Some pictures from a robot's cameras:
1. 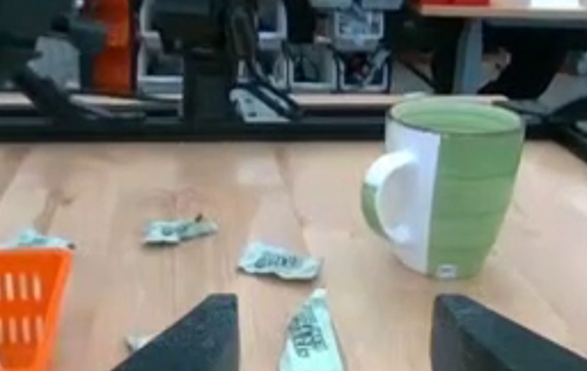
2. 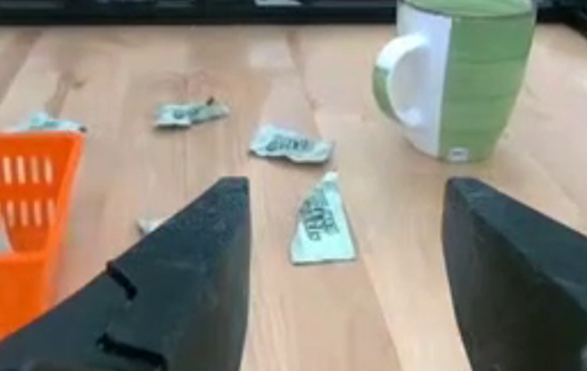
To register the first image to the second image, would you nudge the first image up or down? Up
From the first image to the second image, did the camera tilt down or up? Down
